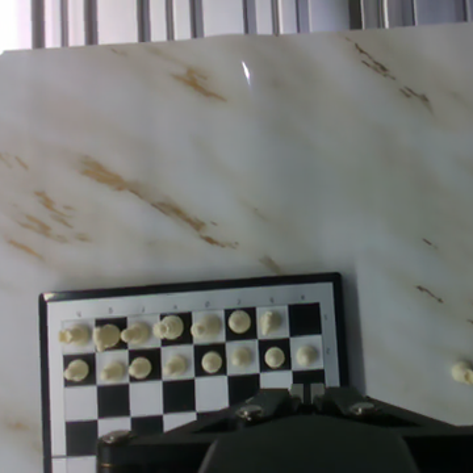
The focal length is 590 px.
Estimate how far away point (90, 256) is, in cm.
43.6
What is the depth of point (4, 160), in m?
0.442
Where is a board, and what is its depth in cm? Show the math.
Position in the image: (93, 406)
Edges: (43, 384), (345, 362)
Span in the image = √((345 − 43)² + (384 − 362)²) = 303 px
Real span ≈ 21.1 cm
Distance = focal length × real span / span in the image = 590 × 21.1 / 303 = 41.1 cm
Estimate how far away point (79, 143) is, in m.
0.443
